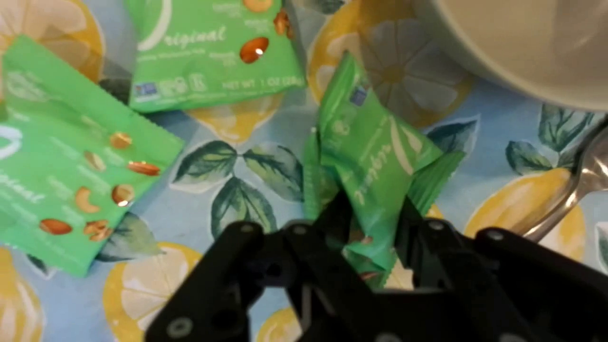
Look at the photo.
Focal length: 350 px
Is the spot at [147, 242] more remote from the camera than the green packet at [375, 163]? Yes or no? yes
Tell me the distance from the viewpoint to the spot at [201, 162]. 18.5 cm
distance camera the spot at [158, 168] 16.9 cm
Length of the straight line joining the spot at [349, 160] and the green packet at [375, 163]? 1.1 cm
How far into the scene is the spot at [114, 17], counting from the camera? 17.1 cm
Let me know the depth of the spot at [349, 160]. 14.5 cm
